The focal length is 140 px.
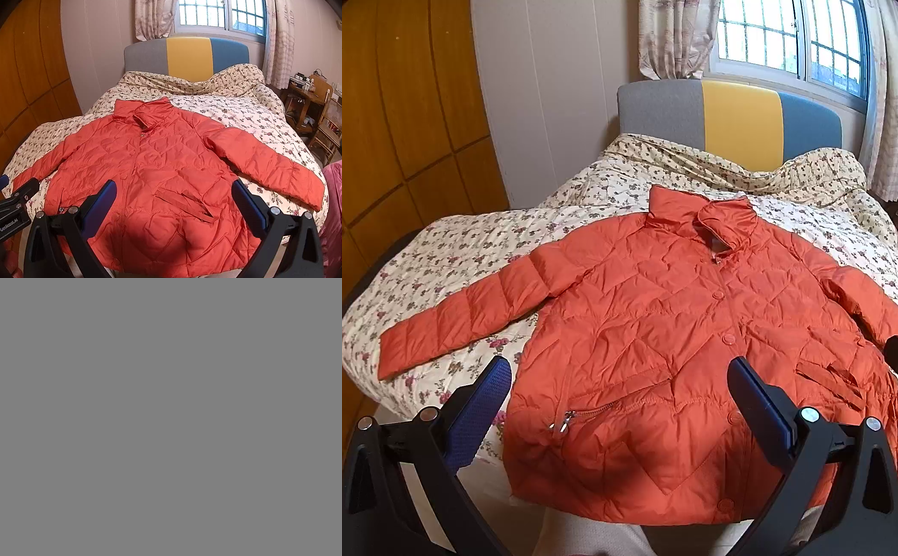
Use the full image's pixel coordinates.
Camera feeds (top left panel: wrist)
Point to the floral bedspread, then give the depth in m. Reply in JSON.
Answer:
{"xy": [252, 113], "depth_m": 0.571}

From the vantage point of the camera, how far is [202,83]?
101.2cm

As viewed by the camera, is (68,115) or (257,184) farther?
(68,115)

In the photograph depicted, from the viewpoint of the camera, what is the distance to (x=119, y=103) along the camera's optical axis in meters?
0.524

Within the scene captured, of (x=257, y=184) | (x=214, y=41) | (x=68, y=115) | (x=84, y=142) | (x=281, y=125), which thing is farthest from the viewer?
(x=68, y=115)

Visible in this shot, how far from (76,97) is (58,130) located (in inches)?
53.71

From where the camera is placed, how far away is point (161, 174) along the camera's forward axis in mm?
299

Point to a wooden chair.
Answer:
(331,131)

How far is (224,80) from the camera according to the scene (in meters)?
1.068

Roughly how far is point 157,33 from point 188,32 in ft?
1.206

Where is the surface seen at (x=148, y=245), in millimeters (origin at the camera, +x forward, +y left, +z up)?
(188, 41, -184)

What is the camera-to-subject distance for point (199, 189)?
0.263 m

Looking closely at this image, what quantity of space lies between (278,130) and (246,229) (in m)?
0.465

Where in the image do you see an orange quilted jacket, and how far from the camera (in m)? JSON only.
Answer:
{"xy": [155, 167], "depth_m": 0.330}

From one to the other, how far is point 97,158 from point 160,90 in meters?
0.901

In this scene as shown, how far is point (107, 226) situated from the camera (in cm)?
21.2

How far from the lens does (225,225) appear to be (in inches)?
8.19

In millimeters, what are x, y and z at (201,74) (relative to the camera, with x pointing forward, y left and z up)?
(1069, -253, 550)

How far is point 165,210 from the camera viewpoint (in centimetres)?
23.1

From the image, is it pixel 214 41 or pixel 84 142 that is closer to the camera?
pixel 84 142
